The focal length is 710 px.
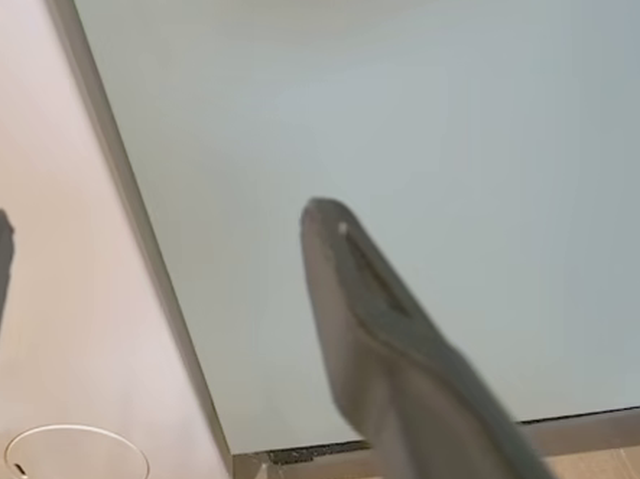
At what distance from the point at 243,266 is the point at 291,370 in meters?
0.10

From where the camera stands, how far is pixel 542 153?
39.6cm

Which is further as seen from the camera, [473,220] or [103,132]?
[473,220]

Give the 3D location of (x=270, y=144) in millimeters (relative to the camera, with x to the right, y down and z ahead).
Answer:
(-25, -48, 366)

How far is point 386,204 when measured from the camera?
404 millimetres

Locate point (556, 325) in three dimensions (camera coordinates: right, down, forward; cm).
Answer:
(14.3, 5.1, 49.0)

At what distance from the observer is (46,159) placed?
352 mm

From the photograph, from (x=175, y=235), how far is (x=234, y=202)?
0.134 feet

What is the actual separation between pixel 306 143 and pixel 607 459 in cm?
40.4

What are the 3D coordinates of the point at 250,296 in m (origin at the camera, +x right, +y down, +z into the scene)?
(-0.043, 0.035, 0.439)

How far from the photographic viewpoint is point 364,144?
375mm

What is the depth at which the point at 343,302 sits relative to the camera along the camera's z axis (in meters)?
0.09

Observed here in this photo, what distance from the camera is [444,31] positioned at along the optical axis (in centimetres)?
33.8

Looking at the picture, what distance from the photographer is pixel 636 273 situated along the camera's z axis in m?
0.47

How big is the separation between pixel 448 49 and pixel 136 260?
0.677 feet

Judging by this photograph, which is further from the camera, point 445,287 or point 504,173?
point 445,287

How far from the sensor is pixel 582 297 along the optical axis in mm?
476

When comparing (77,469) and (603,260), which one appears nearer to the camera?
(603,260)

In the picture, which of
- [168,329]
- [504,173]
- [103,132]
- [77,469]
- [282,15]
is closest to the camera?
[282,15]

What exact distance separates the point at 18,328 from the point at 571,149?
13.34 inches

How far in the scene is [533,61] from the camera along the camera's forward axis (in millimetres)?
357

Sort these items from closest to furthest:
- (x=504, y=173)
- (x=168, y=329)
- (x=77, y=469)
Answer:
(x=504, y=173) < (x=168, y=329) < (x=77, y=469)

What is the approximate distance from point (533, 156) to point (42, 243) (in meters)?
0.27
